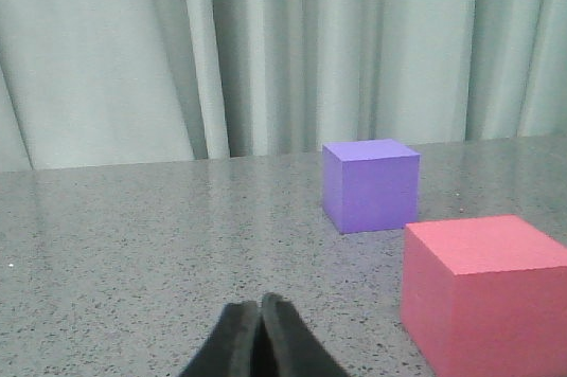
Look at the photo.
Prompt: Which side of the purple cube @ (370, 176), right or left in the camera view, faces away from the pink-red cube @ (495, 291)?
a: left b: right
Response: a

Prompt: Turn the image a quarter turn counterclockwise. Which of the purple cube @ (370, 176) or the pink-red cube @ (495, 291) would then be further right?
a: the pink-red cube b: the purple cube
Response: a

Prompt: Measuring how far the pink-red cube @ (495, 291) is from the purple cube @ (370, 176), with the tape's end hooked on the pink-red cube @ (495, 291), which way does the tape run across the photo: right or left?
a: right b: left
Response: b

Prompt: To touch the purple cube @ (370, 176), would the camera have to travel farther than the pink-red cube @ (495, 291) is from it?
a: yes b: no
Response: a

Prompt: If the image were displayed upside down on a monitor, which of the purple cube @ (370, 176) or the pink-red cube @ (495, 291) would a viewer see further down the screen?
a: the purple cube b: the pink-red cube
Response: a

